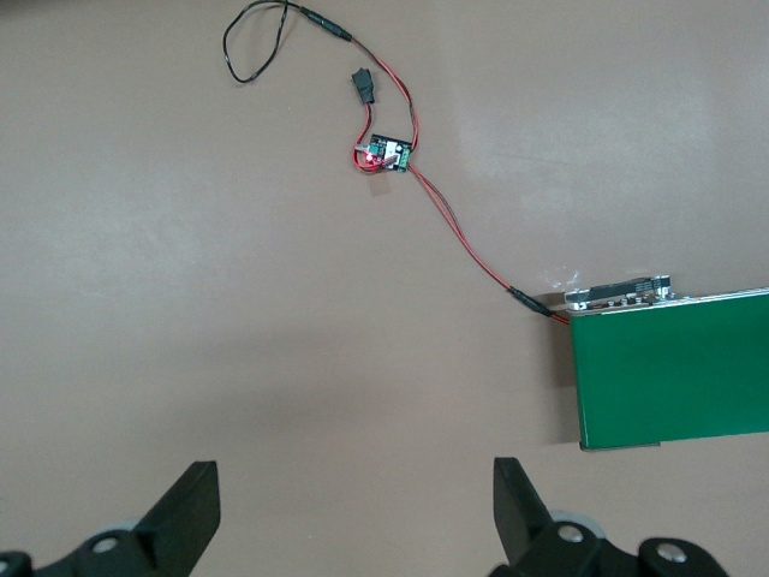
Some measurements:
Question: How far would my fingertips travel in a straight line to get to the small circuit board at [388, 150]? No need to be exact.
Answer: about 44 cm

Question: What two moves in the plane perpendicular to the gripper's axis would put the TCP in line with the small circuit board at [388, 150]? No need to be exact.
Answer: 1 cm to the right, 20 cm up

